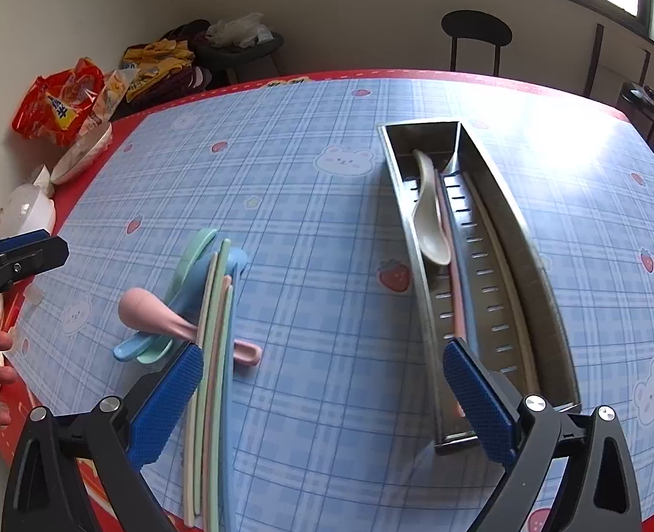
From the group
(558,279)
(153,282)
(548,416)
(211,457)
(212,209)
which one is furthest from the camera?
(212,209)

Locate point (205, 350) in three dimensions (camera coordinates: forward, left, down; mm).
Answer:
(201, 89, 63)

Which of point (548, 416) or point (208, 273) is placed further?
point (208, 273)

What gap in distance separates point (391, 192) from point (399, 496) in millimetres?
257

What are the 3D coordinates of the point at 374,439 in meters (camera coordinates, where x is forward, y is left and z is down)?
(0.169, -0.032, 0.113)

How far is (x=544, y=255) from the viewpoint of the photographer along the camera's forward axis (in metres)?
0.212

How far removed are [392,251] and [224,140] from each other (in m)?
0.302

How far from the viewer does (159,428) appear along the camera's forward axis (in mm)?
70

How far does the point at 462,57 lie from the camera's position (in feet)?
2.764

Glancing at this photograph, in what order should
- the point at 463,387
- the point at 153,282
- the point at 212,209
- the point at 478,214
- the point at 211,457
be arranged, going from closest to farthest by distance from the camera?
the point at 463,387 < the point at 211,457 < the point at 478,214 < the point at 153,282 < the point at 212,209

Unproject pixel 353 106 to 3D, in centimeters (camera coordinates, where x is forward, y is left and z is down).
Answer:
(37.8, -3.8, -22.5)

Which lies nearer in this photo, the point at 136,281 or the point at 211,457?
the point at 211,457

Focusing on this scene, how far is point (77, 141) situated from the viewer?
519 millimetres

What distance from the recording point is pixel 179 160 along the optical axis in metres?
0.385

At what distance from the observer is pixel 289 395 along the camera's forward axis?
195 millimetres

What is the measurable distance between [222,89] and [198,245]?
0.443 metres

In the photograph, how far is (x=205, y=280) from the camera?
230 millimetres

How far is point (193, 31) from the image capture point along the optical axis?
78.3 cm

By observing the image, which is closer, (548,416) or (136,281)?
(548,416)

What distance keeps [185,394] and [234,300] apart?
14.7 centimetres

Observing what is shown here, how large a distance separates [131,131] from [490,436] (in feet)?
2.478

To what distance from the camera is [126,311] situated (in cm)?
21.1

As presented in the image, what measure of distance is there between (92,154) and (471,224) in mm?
698
